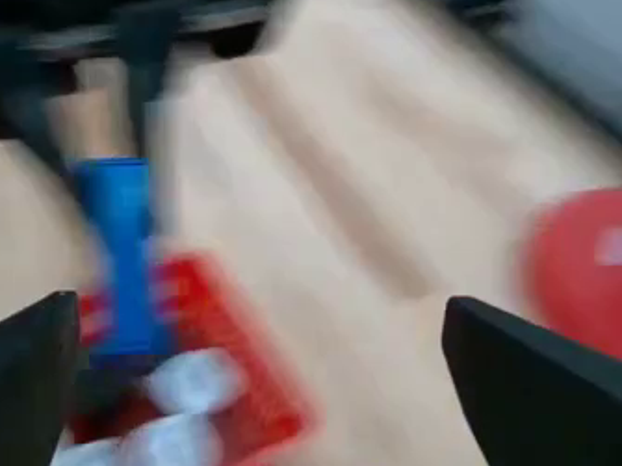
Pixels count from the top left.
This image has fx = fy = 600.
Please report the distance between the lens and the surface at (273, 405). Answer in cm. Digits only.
28.7
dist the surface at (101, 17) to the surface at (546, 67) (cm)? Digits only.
43.3
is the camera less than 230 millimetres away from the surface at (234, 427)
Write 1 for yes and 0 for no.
0
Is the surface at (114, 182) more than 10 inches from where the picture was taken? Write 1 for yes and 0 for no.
0
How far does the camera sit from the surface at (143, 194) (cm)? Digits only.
18.9
